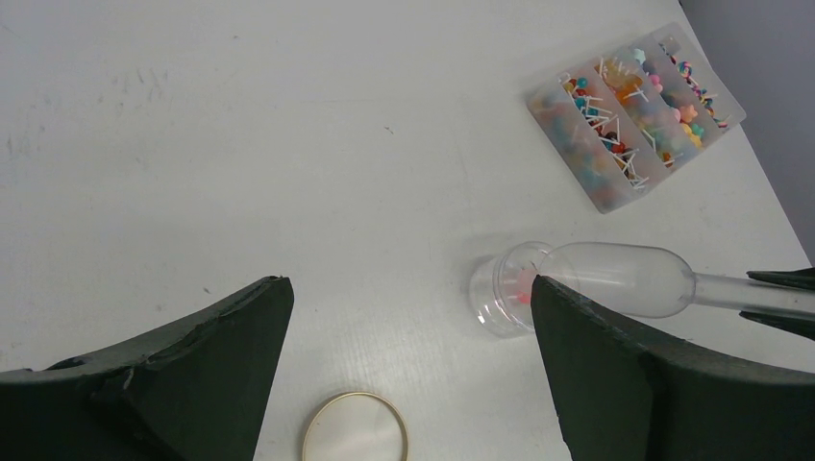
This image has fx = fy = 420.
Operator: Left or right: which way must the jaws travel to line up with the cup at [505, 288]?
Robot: Right.
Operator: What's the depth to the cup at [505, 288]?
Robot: Approximately 40.7 centimeters.
